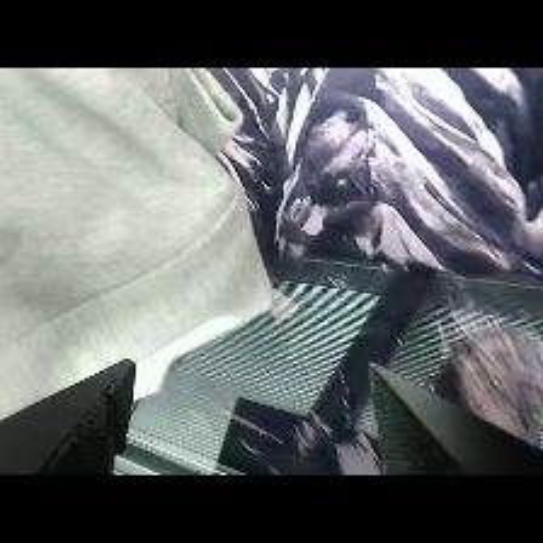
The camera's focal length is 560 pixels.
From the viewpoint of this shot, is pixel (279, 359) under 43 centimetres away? Yes.
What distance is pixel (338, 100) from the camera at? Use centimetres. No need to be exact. 17 centimetres.
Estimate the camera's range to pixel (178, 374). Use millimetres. 346 millimetres.
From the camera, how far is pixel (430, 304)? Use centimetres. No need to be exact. 21 centimetres.
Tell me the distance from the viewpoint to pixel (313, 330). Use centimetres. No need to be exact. 25 centimetres.
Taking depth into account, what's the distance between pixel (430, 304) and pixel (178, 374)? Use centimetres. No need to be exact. 18 centimetres.
